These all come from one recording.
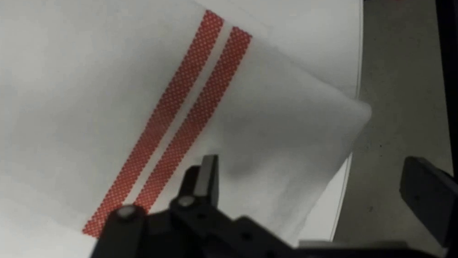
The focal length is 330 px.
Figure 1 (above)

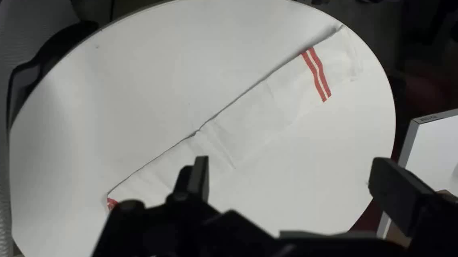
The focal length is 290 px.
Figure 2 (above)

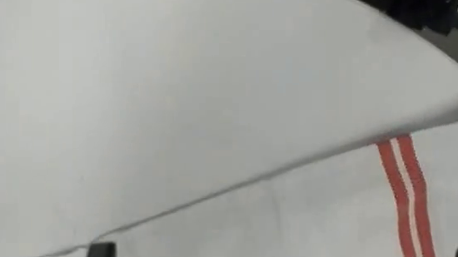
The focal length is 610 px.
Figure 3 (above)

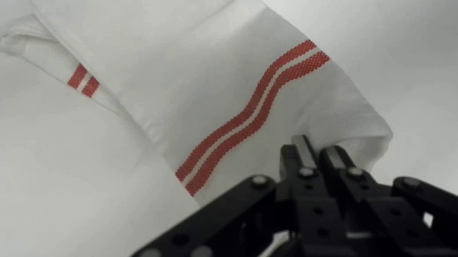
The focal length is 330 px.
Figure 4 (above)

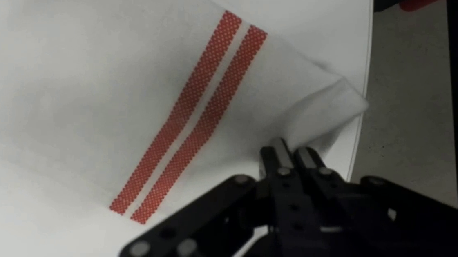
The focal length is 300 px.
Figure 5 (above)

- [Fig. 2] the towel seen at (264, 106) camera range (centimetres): 59.7
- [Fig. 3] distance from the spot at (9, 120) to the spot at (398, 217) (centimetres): 32.3
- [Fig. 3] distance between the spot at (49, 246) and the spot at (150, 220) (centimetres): 9.1
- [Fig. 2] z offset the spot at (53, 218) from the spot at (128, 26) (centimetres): 13.7
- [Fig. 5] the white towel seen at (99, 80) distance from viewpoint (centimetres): 17.6
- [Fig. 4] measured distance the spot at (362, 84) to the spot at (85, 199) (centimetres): 30.2
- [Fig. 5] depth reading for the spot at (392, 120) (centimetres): 89.7
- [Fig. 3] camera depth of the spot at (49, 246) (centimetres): 50.3
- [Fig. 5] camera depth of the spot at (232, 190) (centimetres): 11.4
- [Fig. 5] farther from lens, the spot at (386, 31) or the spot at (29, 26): spot at (386, 31)
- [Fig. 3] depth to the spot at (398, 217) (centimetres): 50.6
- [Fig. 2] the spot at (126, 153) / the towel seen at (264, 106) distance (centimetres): 28.8
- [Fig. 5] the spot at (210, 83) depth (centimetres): 17.0
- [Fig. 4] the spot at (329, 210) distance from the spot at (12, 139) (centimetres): 33.4
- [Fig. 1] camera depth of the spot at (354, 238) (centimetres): 99.5
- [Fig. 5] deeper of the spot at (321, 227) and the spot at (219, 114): spot at (219, 114)
